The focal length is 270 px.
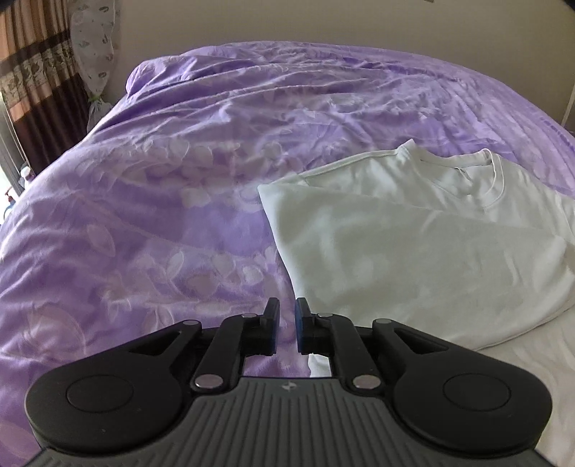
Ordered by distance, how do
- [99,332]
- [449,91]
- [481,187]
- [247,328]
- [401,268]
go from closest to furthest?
[247,328], [99,332], [401,268], [481,187], [449,91]

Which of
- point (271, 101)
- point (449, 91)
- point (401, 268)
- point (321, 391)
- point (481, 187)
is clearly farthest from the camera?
point (449, 91)

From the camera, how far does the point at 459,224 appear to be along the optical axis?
262 mm

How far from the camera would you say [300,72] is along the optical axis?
483mm

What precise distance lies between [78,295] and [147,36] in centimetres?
167.9

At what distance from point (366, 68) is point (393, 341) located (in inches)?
30.65

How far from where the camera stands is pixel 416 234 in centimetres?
24.5

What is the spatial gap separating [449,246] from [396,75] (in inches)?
24.21

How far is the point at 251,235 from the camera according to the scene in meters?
0.233

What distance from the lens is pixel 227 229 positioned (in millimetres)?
237

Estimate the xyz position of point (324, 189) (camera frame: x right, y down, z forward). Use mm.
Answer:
(33, -50, 260)

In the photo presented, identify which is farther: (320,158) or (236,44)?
(236,44)

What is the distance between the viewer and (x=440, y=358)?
62 mm

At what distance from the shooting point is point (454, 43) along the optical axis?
113.7 centimetres

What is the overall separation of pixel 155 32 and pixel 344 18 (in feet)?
3.661

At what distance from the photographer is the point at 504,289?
0.708 ft

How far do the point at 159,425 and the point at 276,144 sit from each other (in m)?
0.324

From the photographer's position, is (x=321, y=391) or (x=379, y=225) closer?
(x=321, y=391)

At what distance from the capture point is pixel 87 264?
194 mm

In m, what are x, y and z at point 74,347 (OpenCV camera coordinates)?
(-0.177, 0.088, 0.148)

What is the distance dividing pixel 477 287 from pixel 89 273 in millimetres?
376

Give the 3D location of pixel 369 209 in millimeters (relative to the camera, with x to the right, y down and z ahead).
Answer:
(78, -30, 254)

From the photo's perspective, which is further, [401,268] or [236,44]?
[236,44]
